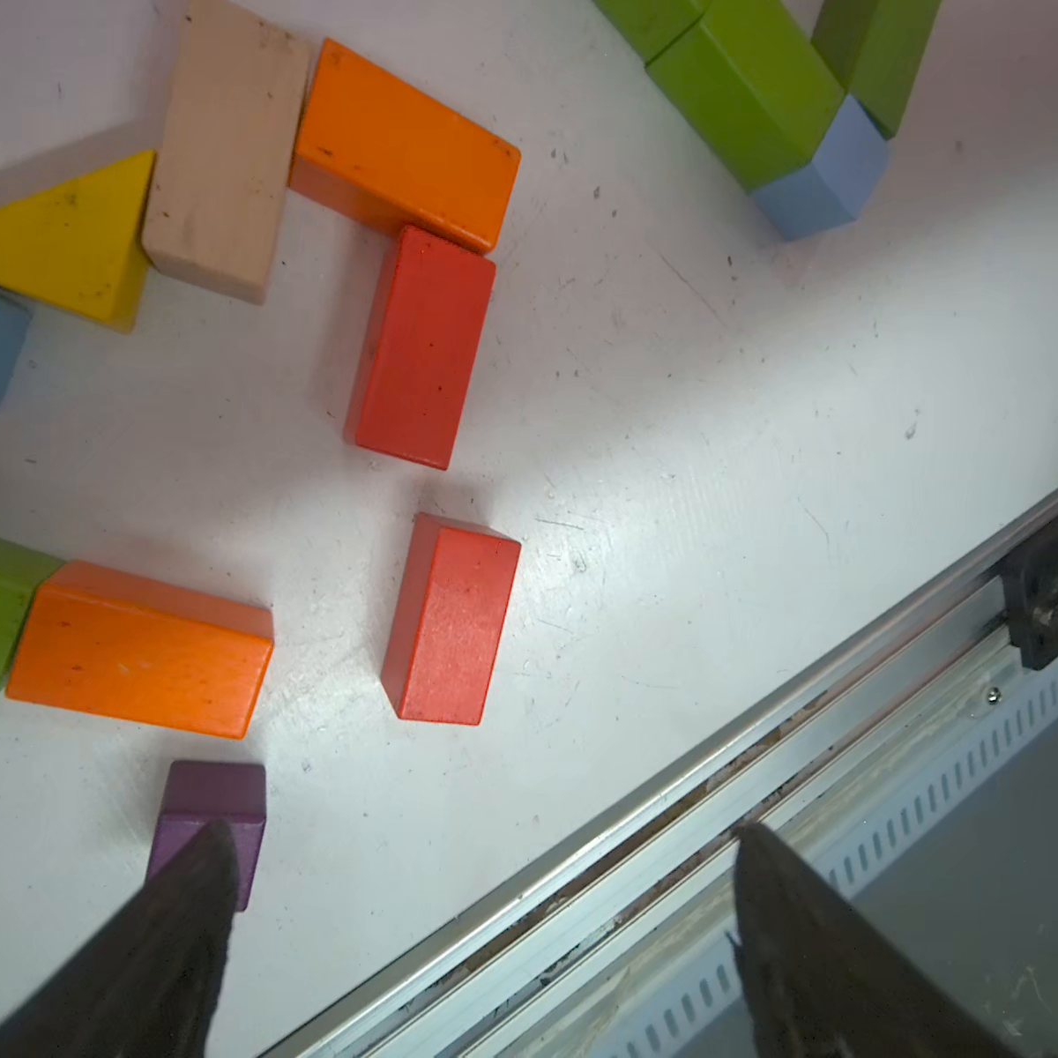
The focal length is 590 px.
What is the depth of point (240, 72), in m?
0.147
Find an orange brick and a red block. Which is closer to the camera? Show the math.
Orange brick: at (135, 648), depth ≈ 15.7 cm
Red block: at (458, 575), depth ≈ 18.8 cm
Depths: 15.7 < 18.8
Answer: orange brick
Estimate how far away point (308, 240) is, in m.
0.185
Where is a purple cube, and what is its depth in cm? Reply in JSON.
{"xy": [212, 791], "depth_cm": 18.1}
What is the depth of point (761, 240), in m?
0.244
